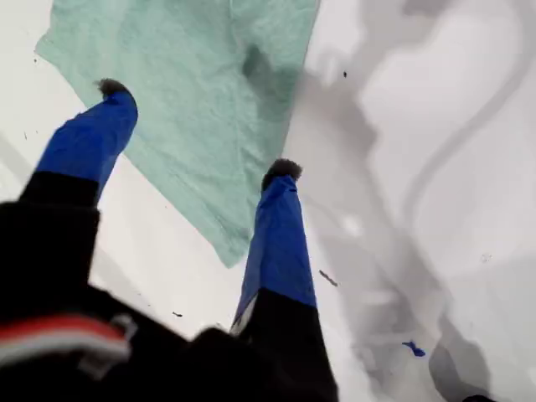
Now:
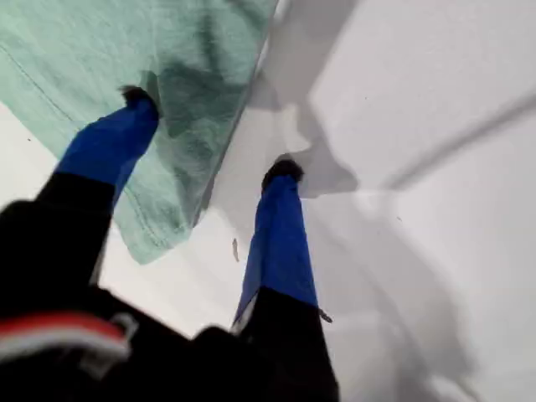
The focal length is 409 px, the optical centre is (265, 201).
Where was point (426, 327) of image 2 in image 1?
[400, 254]
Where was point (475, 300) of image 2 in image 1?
[420, 227]
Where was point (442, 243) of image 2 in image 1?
[395, 194]
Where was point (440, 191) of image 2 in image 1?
[388, 164]
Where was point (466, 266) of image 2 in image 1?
[410, 206]
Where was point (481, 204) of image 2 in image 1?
[408, 168]
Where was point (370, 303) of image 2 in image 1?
[367, 245]
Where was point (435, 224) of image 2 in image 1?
[389, 183]
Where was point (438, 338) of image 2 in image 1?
[408, 261]
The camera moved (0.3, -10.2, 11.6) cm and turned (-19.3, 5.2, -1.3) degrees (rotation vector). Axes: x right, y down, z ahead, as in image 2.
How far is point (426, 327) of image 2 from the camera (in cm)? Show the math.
Same point in image 1: (400, 254)
Lens distortion: small
With the camera's turn undone = (400, 254) rotated by (19.3, -5.2, 1.3) degrees = (361, 118)
Parallax in y = 118 - 327 = -209 px
Pixels from centre = 118 - 201 = -83 px
Depth = (focal length · move down - pixels from centre · move ahead) / parallax = (409 · (-10.2) - (-83) · 11.6) / (-209) = (-4171.8 - (-962.8)) / (-209) = -3209 / (-209) = 15.4 cm
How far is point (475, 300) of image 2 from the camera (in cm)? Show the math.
Same point in image 1: (420, 227)
Lens distortion: small
With the camera's turn undone = (420, 227) rotated by (19.3, -5.2, 1.3) degrees = (384, 91)
Parallax in y = 91 - 300 = -209 px
Pixels from centre = 91 - 201 = -110 px
Depth = (focal length · move down - pixels from centre · move ahead) / parallax = (409 · (-10.2) - (-110) · 11.6) / (-209) = (-4171.8 - (-1276)) / (-209) = -2895.8 / (-209) = 13.9 cm
